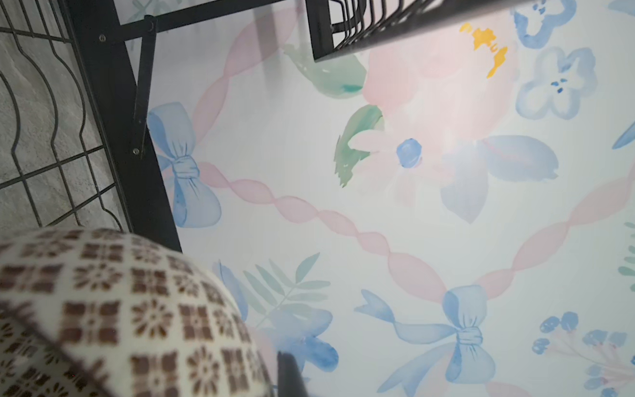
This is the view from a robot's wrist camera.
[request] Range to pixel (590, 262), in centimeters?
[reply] ~44.0 cm
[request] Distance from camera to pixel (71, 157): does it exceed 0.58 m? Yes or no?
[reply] No
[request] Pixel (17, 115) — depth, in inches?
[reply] ~7.4 in
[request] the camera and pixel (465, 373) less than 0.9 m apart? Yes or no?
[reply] Yes
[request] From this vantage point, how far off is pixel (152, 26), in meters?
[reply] ~0.247 m
